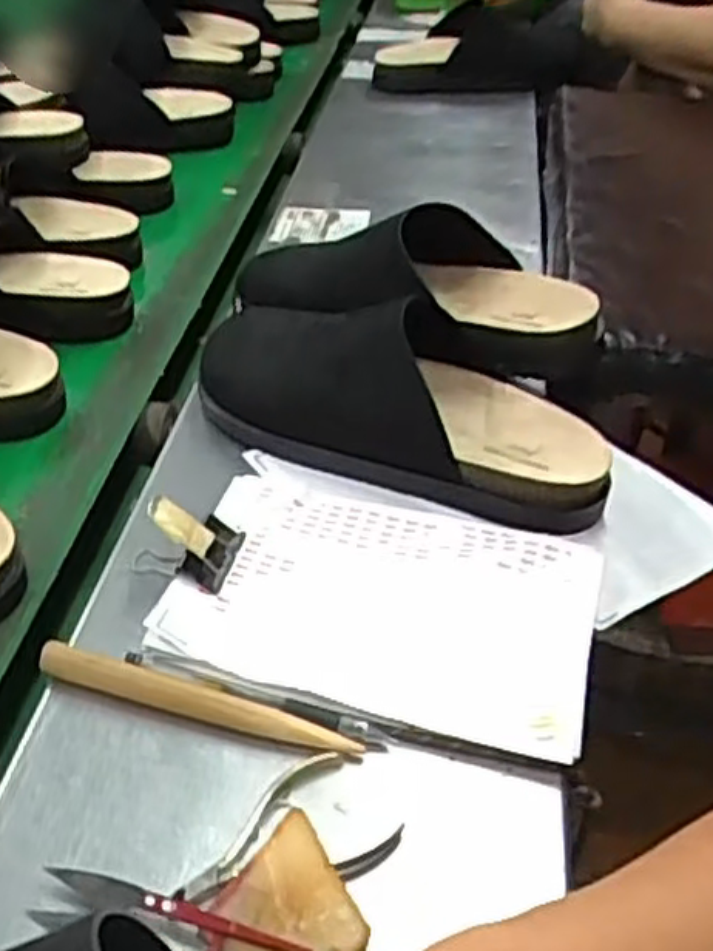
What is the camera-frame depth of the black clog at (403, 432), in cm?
62.6
